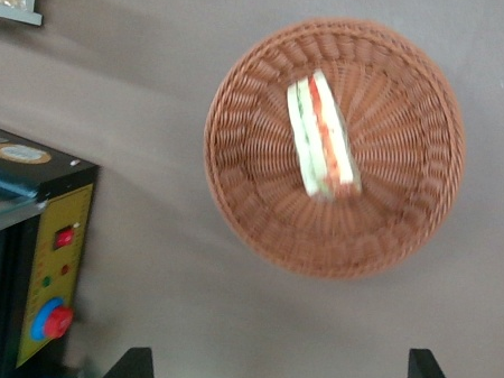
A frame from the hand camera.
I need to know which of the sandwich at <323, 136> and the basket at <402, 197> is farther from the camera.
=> It's the basket.
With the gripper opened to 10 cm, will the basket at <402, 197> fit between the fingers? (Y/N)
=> N
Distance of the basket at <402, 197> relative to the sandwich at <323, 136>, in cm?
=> Around 14.8 cm.
